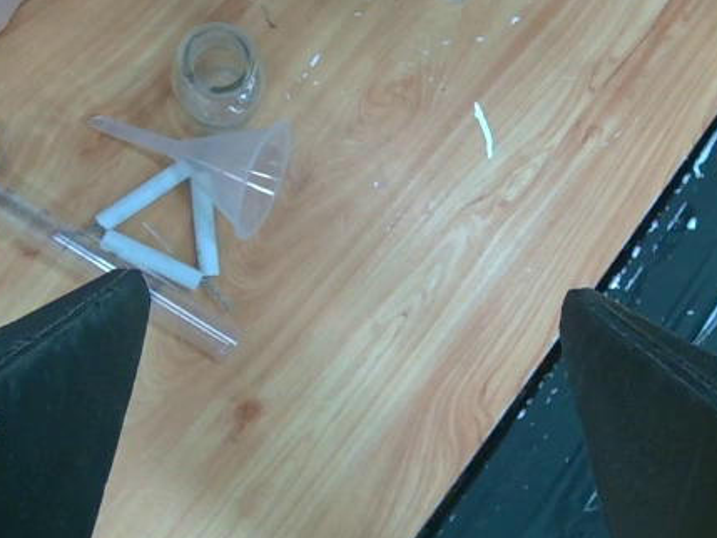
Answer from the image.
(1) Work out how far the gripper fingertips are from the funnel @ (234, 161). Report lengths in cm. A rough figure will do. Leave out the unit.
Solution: 22
